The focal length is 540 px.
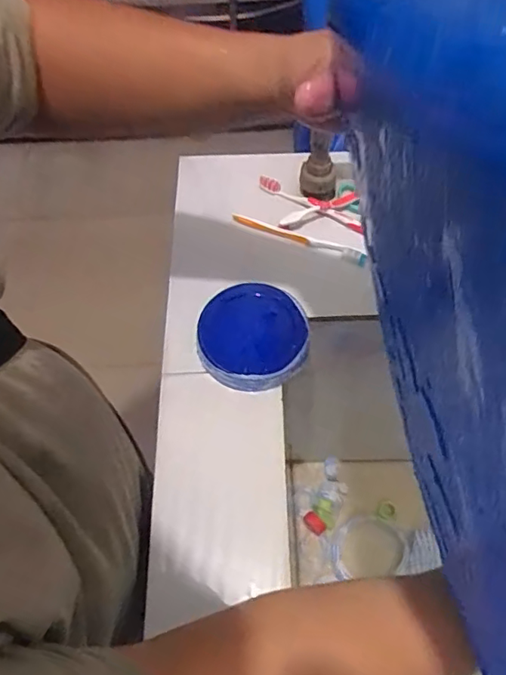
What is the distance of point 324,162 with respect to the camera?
647mm

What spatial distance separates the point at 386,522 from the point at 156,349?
0.918 m

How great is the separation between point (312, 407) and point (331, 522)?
195 mm

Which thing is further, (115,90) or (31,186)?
(31,186)

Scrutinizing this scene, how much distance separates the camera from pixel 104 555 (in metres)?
0.391

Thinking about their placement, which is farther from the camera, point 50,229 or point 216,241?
point 50,229

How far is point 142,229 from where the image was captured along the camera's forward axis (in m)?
1.755

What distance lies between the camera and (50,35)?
379 mm

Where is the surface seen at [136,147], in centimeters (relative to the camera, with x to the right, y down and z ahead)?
(-39.8, -64.8, 184.2)

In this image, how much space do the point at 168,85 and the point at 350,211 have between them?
13.61 inches

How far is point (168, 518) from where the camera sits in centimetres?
50.9

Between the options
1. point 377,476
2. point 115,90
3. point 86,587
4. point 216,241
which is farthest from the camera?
point 377,476

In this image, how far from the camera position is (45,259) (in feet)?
5.718

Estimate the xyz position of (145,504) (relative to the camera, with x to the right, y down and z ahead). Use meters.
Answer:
(-0.102, 0.158, 0.511)

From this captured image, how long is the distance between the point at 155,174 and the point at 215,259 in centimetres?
127.1

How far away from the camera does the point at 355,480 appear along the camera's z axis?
3.023ft

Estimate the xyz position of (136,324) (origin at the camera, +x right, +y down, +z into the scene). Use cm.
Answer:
(-35.6, -4.0, 164.8)

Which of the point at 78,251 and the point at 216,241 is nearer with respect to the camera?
the point at 216,241

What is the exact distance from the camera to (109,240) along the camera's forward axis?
176.5 cm

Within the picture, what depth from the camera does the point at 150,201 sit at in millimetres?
1786

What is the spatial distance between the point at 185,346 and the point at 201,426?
93 mm

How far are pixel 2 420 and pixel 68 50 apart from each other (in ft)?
0.855

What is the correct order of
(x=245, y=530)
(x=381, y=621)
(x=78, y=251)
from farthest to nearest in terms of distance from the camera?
(x=78, y=251), (x=245, y=530), (x=381, y=621)
